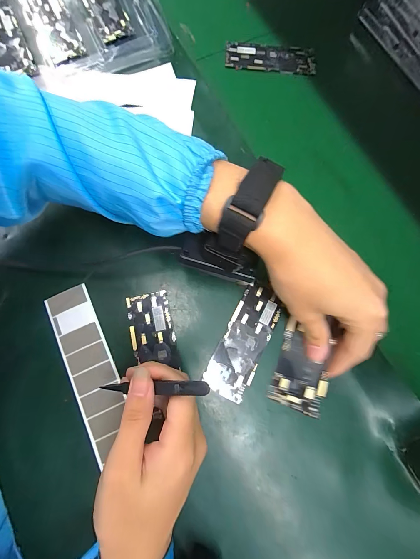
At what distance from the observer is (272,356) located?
271 mm

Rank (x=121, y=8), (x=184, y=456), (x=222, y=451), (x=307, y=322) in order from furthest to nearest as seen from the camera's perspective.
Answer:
(x=121, y=8) > (x=222, y=451) > (x=307, y=322) > (x=184, y=456)

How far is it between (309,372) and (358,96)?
0.470 m

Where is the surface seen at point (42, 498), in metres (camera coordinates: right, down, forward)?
(-0.175, 0.228, 0.260)

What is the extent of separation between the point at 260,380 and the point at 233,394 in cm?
3.1

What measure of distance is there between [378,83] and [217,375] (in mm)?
497

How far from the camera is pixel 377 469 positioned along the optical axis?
257 millimetres

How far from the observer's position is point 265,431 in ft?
0.842

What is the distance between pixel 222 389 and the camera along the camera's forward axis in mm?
259

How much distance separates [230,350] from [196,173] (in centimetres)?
17.6

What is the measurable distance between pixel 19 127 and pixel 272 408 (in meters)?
0.315

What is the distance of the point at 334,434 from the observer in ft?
0.858

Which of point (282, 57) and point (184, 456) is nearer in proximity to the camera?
point (184, 456)

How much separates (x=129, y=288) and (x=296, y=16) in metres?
0.676

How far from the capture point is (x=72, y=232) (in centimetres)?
29.7

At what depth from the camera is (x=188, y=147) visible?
0.599ft

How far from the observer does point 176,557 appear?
22.0 centimetres

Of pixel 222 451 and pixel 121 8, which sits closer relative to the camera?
pixel 222 451

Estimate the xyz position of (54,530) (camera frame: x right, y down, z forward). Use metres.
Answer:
(-0.152, 0.245, 0.244)

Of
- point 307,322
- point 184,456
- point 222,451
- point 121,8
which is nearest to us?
point 184,456

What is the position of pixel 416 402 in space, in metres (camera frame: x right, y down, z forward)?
(0.201, 0.121, 0.269)

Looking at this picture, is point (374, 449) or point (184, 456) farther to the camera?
point (374, 449)

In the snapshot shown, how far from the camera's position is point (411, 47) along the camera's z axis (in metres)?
0.364
